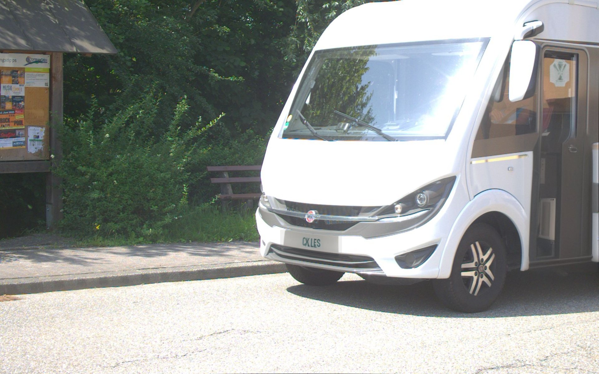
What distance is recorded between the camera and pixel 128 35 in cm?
1504

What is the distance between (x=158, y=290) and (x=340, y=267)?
1740 millimetres

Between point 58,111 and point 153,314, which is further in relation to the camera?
point 58,111

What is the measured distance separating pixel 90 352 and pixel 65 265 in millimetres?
3232

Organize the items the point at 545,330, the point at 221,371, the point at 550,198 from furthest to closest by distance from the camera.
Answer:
the point at 550,198 > the point at 545,330 > the point at 221,371

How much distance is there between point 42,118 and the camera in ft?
39.0

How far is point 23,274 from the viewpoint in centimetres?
925

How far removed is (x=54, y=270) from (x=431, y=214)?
344 centimetres

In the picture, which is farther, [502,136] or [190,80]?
[190,80]

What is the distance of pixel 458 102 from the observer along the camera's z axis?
11.3 metres

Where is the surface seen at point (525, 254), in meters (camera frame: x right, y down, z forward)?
(1.87, 0.58, 8.78)

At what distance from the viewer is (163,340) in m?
7.12

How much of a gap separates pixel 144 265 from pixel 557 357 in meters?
4.41

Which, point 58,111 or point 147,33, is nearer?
point 58,111

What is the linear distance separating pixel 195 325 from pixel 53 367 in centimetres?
163

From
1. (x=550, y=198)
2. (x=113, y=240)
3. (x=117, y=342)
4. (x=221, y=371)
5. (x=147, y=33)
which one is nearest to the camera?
(x=221, y=371)

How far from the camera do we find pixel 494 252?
332 inches

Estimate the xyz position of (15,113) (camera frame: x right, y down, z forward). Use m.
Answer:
(-3.08, -0.75, 11.68)

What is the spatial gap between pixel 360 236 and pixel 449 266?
85 centimetres

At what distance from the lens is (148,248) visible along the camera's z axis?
11.4 m

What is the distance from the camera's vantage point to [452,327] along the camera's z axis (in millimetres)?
8042

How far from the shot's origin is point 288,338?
741 centimetres

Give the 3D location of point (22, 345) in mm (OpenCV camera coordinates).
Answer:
(-1755, 1028, 6822)
